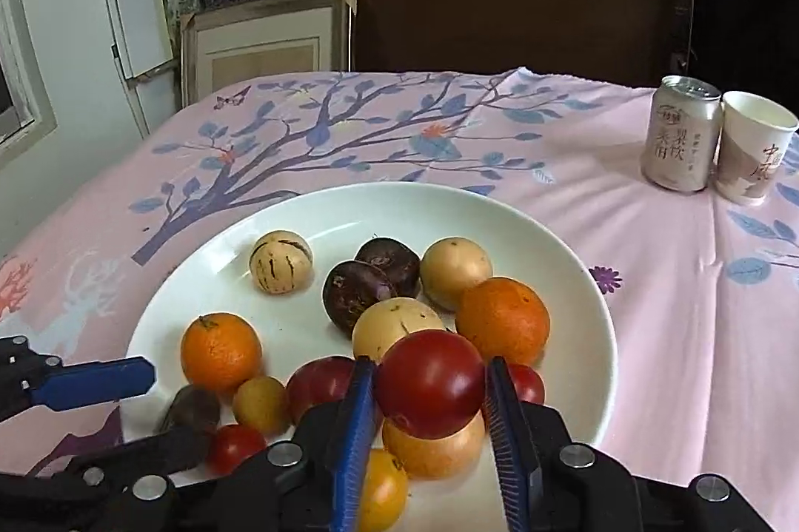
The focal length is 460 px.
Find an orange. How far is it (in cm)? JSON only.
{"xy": [502, 317], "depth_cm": 20.5}
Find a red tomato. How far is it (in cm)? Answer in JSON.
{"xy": [428, 390], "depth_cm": 11.0}
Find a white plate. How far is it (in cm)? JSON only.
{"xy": [449, 527], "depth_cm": 15.8}
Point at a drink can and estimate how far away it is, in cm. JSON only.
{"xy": [687, 106], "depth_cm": 31.1}
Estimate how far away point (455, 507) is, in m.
0.169
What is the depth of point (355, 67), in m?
1.190
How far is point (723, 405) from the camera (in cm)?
19.5
